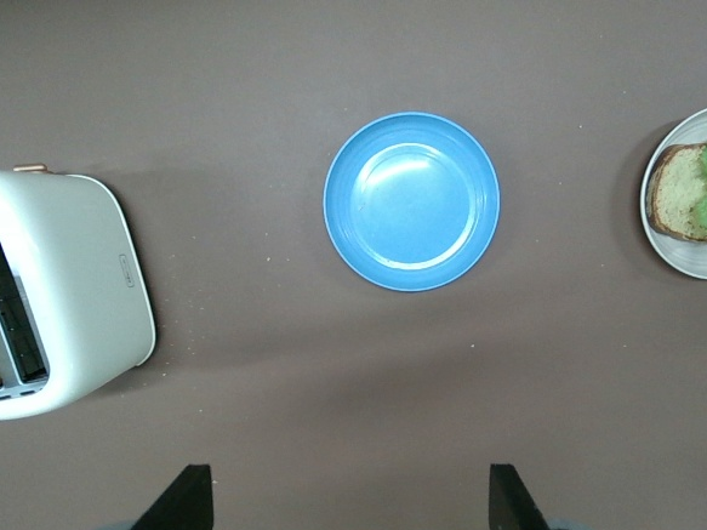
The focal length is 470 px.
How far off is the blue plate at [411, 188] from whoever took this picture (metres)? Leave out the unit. 0.542
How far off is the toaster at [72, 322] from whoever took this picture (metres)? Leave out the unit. 0.421
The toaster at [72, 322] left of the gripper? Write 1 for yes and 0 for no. 1
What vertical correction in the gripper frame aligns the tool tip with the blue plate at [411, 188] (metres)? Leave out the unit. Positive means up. 0.152
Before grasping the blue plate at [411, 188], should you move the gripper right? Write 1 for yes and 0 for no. 1
